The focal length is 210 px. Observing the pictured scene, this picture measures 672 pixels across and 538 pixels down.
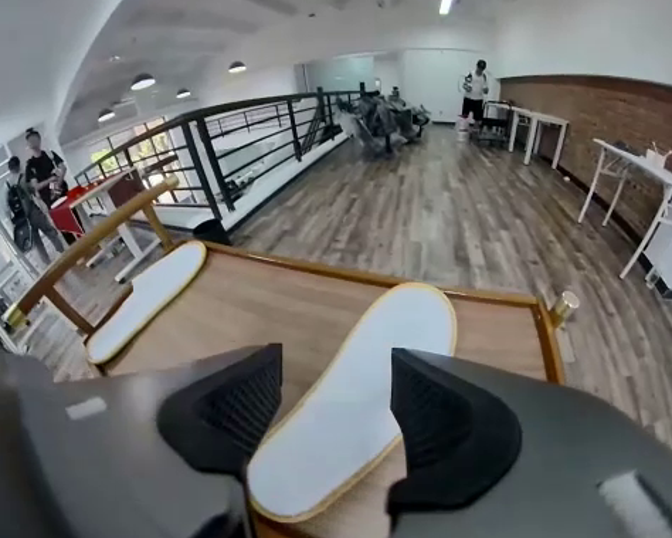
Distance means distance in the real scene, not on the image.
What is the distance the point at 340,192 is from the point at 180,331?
200.8 centimetres

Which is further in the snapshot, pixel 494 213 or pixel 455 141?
pixel 455 141

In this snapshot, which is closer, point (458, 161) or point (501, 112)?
point (458, 161)

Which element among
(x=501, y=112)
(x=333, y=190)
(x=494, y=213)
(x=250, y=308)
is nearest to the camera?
(x=250, y=308)

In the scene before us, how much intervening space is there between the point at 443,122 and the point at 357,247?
19.088 ft

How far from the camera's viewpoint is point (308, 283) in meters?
0.30

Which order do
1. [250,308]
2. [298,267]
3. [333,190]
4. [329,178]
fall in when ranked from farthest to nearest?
[329,178] → [333,190] → [298,267] → [250,308]

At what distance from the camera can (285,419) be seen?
17.5 centimetres

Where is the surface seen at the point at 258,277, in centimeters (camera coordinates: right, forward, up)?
(-11.7, 31.6, -1.4)

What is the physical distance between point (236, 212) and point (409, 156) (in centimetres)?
245.8

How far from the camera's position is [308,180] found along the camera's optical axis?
2.40 meters

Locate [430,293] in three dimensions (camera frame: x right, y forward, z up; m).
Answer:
(0.109, 0.237, -0.030)

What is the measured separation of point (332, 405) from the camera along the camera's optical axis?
0.590 feet

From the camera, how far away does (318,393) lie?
188 mm

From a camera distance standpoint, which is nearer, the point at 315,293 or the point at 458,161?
the point at 315,293

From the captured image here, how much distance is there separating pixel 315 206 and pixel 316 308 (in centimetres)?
174.0

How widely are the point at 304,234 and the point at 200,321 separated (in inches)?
53.37

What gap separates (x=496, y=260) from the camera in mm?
1149

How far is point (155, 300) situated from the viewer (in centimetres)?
27.9

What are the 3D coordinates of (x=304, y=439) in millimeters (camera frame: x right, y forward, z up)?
(-27, 161, -147)

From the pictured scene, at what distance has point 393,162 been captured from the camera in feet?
8.54

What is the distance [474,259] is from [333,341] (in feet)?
4.24

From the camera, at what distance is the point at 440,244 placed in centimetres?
132.0
